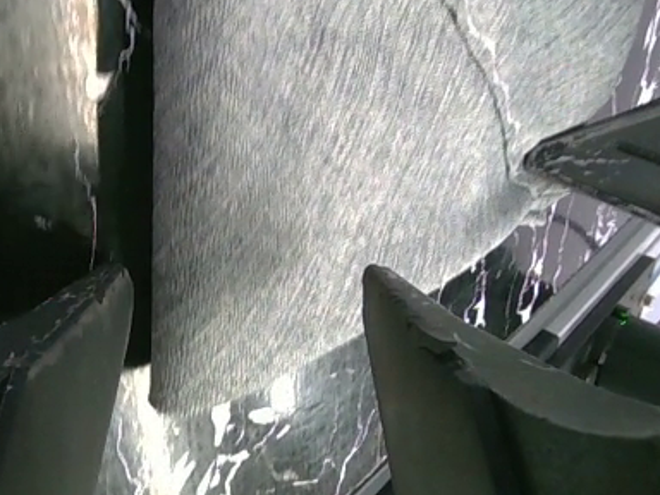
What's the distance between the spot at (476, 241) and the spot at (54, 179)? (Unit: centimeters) 16.4 centimeters
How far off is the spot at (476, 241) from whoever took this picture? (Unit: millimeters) 250 millimeters
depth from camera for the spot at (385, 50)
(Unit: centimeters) 18.0 centimeters
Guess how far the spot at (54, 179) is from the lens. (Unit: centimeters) 12.7 centimeters
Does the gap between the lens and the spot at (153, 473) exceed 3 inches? yes
